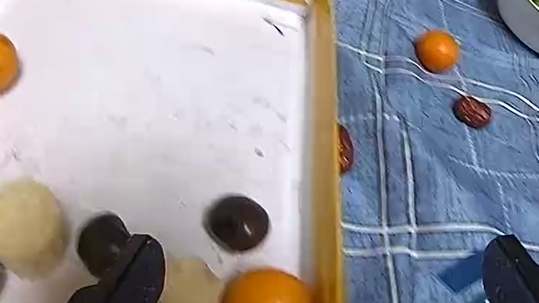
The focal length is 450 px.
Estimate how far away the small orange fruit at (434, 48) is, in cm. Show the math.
Real size ≈ 3.5 cm
Endpoints: (421, 35), (452, 66)
Size in the image = sqrt((452 - 421)^2 + (66 - 35)^2) = 44 px
Distance from the camera = focal length * real size / size in the image = 450 * 3.5 / 44 = 35.8 cm
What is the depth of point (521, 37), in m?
0.45
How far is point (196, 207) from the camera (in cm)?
21.0
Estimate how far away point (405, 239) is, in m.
0.24
